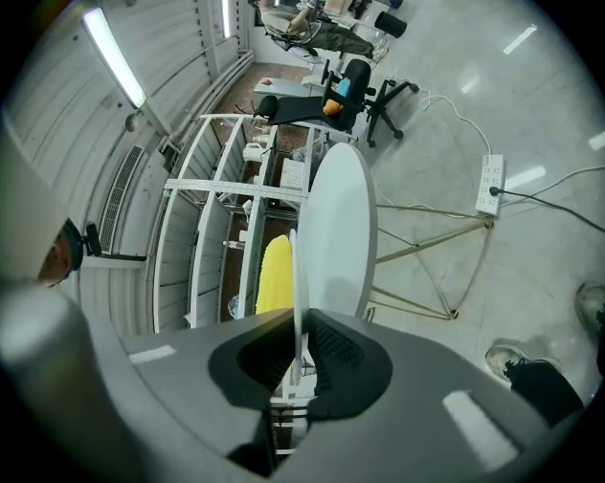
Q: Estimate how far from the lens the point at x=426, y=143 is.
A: About 57.2 cm.
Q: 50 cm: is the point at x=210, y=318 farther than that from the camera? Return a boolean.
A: True
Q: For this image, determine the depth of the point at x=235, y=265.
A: About 166.5 cm.
